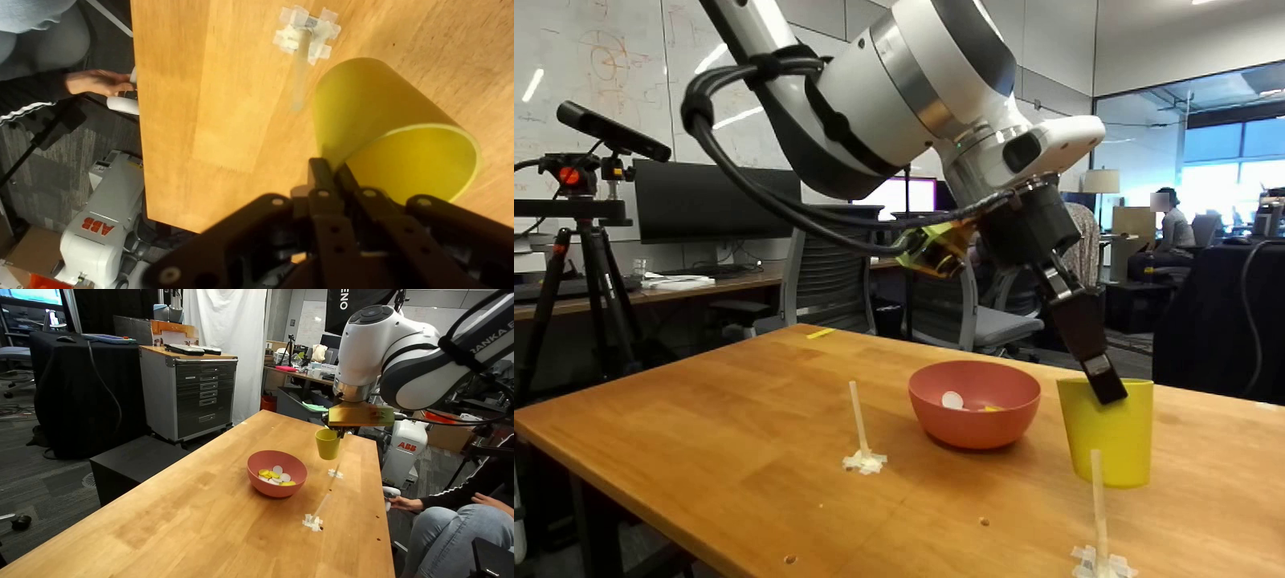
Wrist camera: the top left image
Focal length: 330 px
Input: Camera-to-pixel (430, 185) range? Use a full sentence.
Output: Pixel (430, 185) appears at a camera distance of 0.178 meters.
Input: I wonder if pixel (274, 94) is further away from the camera than the yellow cup at (367, 100). Reply YES or NO.
Output: YES
Input: I want the one farther from the camera, pixel (125, 215) or pixel (428, 154). Use a full sentence.
Output: Depth comparison of pixel (125, 215) and pixel (428, 154): the farther is pixel (125, 215).
Input: does pixel (224, 110) sit further than 0.2 meters away from the lens
Reply YES or NO.
Output: YES
Input: how far the yellow cup at (367, 100) from pixel (428, 154)
Use a full sentence.
Output: Pixel (428, 154) lies at a distance from the yellow cup at (367, 100) of about 0.055 meters.
Input: camera to pixel (249, 10) distance pls
Use a full sentence.
Output: The camera's distance to pixel (249, 10) comes out to 0.256 meters.
Input: depth from camera for pixel (401, 1)
Use a full sentence.
Output: Pixel (401, 1) sits 0.225 meters from the camera.
